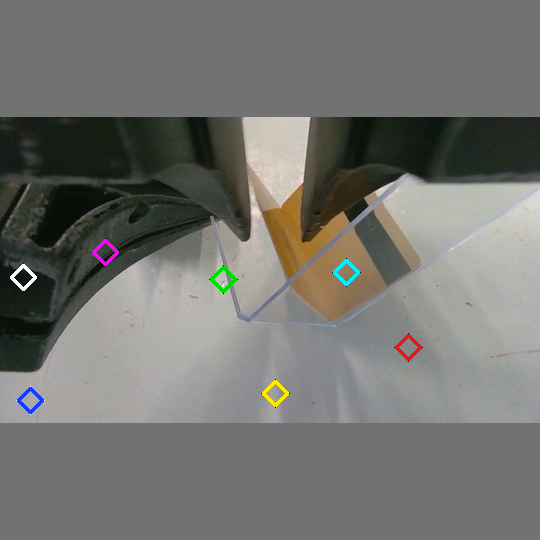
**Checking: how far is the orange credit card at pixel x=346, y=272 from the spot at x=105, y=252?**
114mm

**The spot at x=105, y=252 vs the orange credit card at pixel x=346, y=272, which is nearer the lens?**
the spot at x=105, y=252

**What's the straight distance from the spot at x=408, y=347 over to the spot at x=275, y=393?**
69mm

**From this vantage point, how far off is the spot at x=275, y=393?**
150mm

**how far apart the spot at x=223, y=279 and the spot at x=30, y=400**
156mm

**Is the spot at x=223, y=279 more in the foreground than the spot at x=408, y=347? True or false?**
false

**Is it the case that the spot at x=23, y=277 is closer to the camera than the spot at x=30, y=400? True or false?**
true

